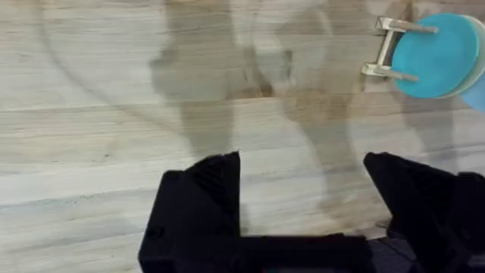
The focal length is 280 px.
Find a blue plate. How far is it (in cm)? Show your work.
Location: (435, 56)
Edge pixels: (410, 31), (461, 81)
Size in the image = √((461 − 410)² + (81 − 31)²) = 71 px
Actual size ≈ 10.5 cm
Distance from the camera = focal length × actual size ÷ size in the image = 280 × 10.5 ÷ 71 = 41.4 cm
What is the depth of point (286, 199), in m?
0.528
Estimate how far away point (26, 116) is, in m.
0.355
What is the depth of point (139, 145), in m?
0.410
